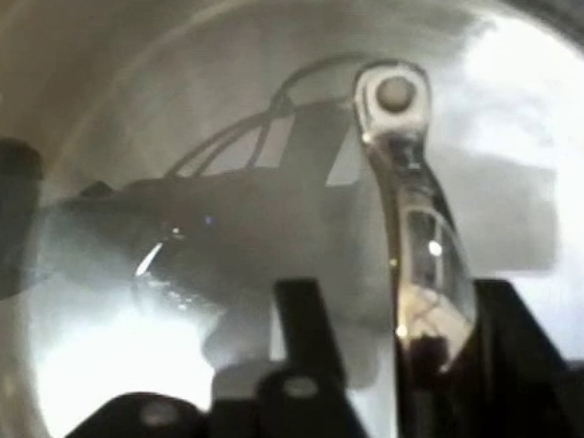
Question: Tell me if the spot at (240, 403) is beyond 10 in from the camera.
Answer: No.

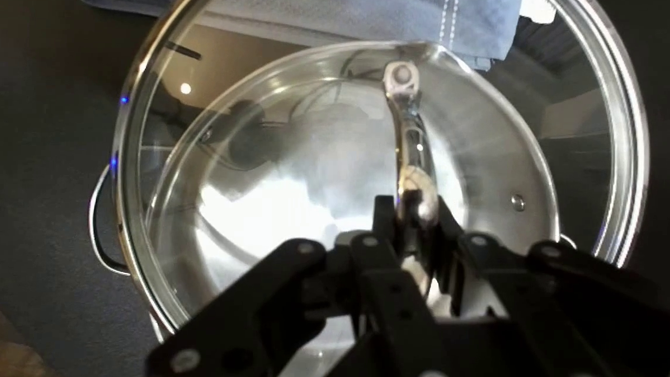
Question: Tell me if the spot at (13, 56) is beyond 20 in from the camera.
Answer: No.

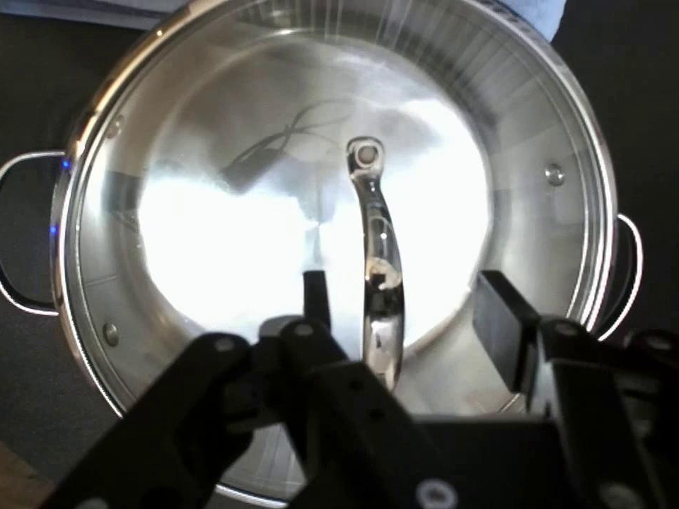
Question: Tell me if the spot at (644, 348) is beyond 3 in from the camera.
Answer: Yes.

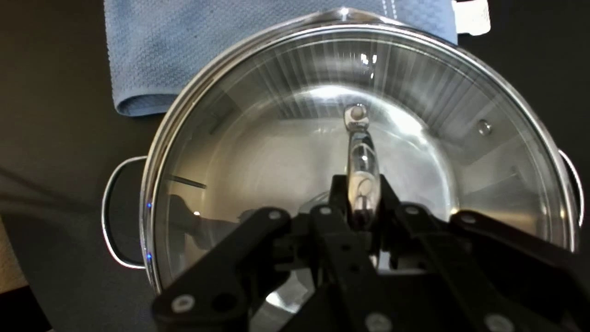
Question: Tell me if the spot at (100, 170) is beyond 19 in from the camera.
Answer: No.

